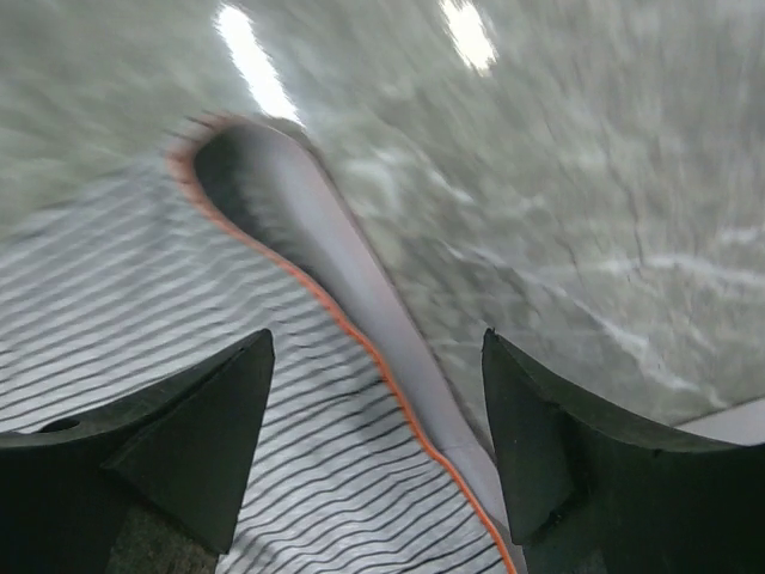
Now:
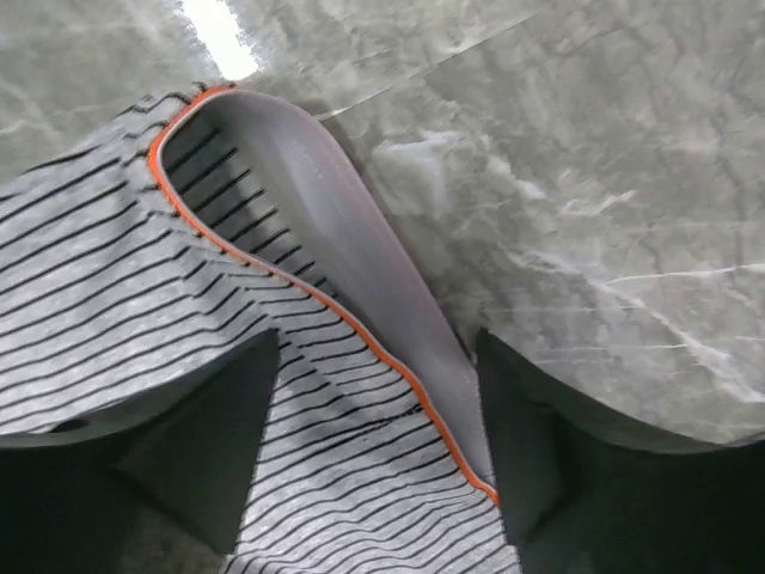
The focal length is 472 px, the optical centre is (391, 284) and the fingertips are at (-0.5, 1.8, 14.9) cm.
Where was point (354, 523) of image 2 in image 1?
[331, 491]
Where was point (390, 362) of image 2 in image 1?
[359, 340]
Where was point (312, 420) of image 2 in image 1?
[295, 391]
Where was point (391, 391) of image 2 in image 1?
[359, 365]
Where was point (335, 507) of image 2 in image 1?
[315, 476]
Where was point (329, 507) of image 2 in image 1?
[310, 476]
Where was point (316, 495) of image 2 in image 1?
[299, 463]
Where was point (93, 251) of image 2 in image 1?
[134, 239]
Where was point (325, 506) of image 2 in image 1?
[307, 475]
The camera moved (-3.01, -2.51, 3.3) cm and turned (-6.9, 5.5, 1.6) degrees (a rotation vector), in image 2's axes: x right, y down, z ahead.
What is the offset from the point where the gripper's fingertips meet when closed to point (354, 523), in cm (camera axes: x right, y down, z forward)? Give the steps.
Same point in image 1: (331, 491)
Lens distortion: small
Corrected for the turn = (331, 491) rotated by (6.9, -5.5, -1.6) degrees = (293, 431)
Disparity in y = 431 − 523 = -92 px
Pixels from centre = 431 − 284 = 147 px
Depth = (focal length × move down − pixels from centre × move ahead) ÷ disparity = (472 × (-2.51) − 147 × 3.3) ÷ (-92) = (-1184.72 − 485.1) ÷ (-92) = -1669.82 ÷ (-92) = 18.2 cm
Right of the camera = (x − centre x) × depth ÷ focal length = (354 − 391) × 18.2 ÷ 472 = -1.4 cm
Down from the camera = (y − centre y) × depth ÷ focal length = (523 − 284) × 18.2 ÷ 472 = 9.2 cm
Offset = (right, down, depth) − fingertips = (-1.4, 9.2, 18.2) − (-0.5, 1.8, 14.9) = (-0.9, 7.4, 3.3) cm
Would the fingertips close on that exact spot? no
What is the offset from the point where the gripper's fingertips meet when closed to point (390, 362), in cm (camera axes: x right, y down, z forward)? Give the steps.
Same point in image 1: (359, 340)
Lens distortion: small
Corrected for the turn = (359, 340) rotated by (6.9, -5.5, -1.6) degrees = (314, 285)
Disparity in y = 285 − 362 = -77 px
Pixels from centre = 285 − 284 = 1 px
Depth = (focal length × move down − pixels from centre × move ahead) ÷ disparity = (472 × (-2.51) − 1 × 3.3) ÷ (-77) = (-1184.72 − 3.3) ÷ (-77) = -1188.02 ÷ (-77) = 15.4 cm
Right of the camera = (x − centre x) × depth ÷ focal length = (390 − 391) × 15.4 ÷ 472 = 0.0 cm
Down from the camera = (y − centre y) × depth ÷ focal length = (362 − 284) × 15.4 ÷ 472 = 2.5 cm
Offset = (right, down, depth) − fingertips = (0.0, 2.5, 15.4) − (-0.5, 1.8, 14.9) = (0.5, 0.7, 0.5) cm
Would the fingertips close on that exact spot? yes
